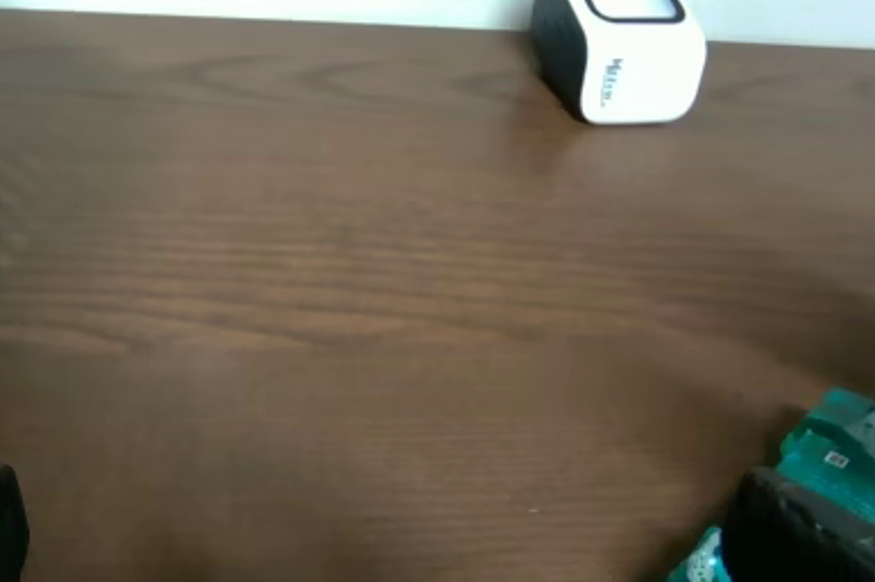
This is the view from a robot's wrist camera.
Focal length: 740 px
Identify whether the teal pack is left or right of the gripper in the image.
Answer:
right
If the end effector travels 0.05 m straight along where it's pointed, does it stop short of the teal pack?
Answer:
yep
